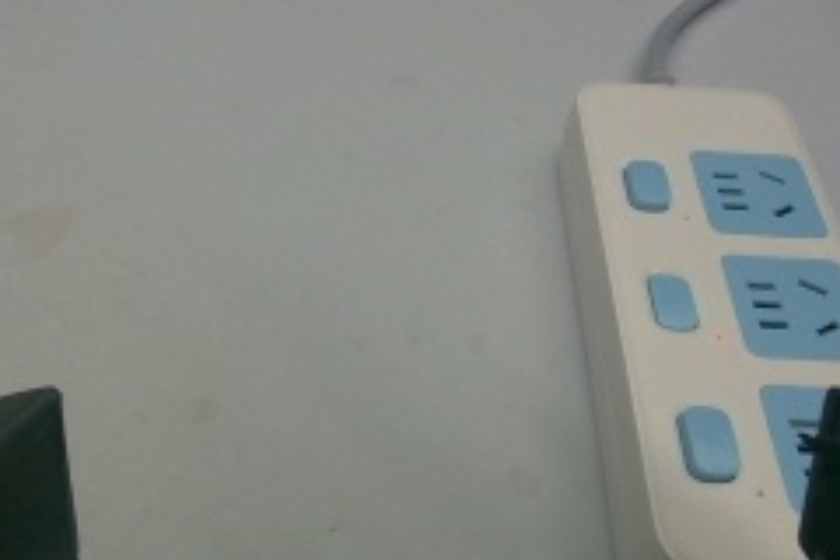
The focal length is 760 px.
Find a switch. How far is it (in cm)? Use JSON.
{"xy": [705, 442], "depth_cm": 17.4}
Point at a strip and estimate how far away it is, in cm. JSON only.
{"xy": [722, 323], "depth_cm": 19.5}
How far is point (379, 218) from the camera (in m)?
0.250
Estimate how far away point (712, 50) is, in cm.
30.9
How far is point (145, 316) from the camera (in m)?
0.224
